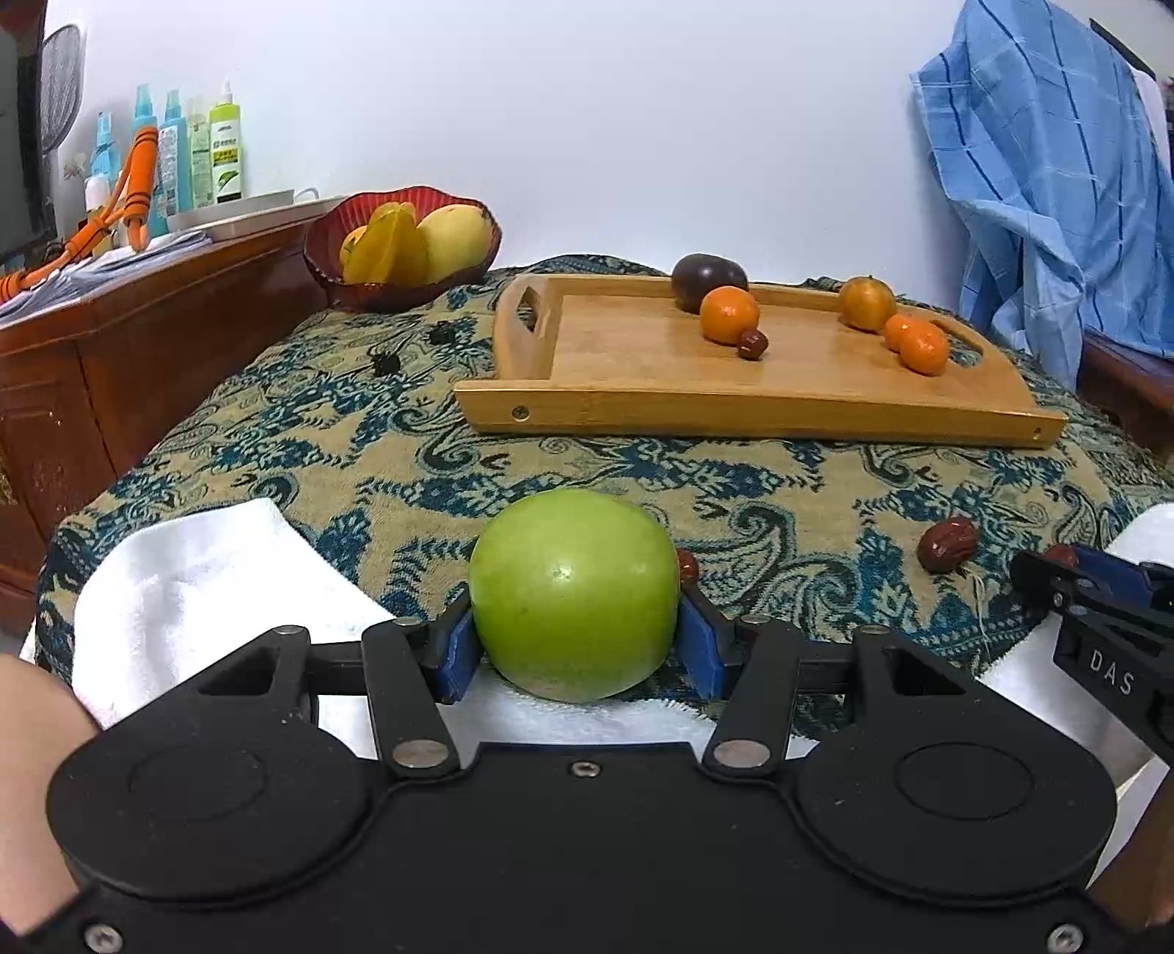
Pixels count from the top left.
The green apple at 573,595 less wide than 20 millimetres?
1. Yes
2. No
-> 2.
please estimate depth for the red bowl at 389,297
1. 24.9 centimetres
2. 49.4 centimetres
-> 2.
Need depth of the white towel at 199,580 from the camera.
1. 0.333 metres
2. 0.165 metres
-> 2.
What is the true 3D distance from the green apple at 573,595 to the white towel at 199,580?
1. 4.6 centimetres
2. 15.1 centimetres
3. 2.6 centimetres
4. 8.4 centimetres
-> 2.
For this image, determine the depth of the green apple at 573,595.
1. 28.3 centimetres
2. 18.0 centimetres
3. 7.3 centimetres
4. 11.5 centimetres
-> 4.
